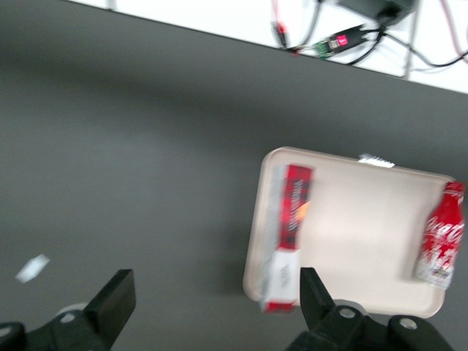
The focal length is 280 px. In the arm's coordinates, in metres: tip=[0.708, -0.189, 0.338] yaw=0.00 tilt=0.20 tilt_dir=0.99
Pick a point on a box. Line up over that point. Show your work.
Box: pixel (289, 234)
Spot straight below the gripper: (206, 211)
Error right in the image ~ 0.112 m
Error up in the image ~ -0.023 m
Image right, in the arm's axes = (cos(yaw), sin(yaw)) = (cos(0.00), sin(0.00)) = (1.000, 0.000)
Image up, in the arm's axes = (-sin(yaw), cos(yaw)) = (0.000, 1.000)
Move = error right * image right + error up * image up = 0.112 * (1.000, 0.000) + (-0.023) * (0.000, 1.000) = (0.112, -0.023) m
New position = tip + move = (0.708, -0.189) + (0.112, -0.023) = (0.820, -0.212) m
Length of the move = sqrt(0.112**2 + (-0.023)**2) = 0.114 m
Lined up to begin with (within 0.02 m)? 0.114 >= 0.02, so no
